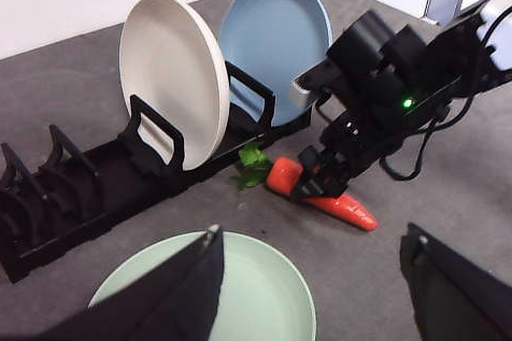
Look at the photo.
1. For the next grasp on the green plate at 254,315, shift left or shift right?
left
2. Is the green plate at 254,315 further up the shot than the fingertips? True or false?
false
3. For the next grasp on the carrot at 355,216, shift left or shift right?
right
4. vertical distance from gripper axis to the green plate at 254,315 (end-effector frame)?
down by 243 mm
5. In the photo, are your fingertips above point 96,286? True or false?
true
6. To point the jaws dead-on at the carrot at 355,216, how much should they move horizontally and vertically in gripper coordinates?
right by 46 mm, then down by 197 mm
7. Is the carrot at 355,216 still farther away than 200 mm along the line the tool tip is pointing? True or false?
true
